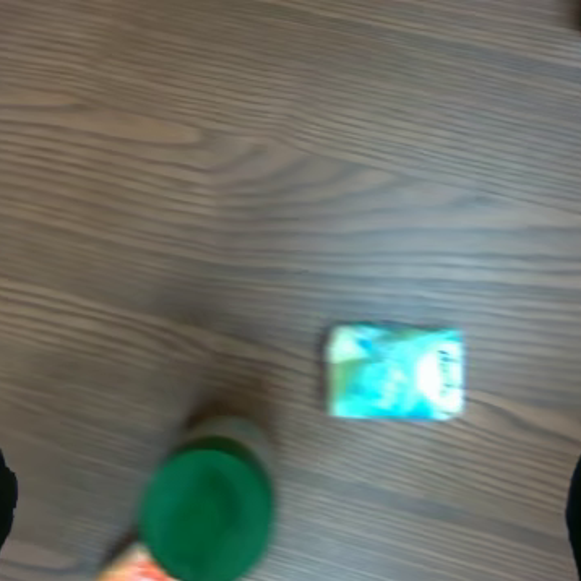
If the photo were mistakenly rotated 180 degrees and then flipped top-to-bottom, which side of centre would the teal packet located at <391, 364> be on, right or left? left
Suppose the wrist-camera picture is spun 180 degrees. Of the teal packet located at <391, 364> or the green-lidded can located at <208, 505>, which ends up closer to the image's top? the green-lidded can
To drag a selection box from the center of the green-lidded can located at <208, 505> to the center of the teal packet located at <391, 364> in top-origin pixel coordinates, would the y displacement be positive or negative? negative
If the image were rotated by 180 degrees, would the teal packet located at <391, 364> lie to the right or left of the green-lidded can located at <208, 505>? left
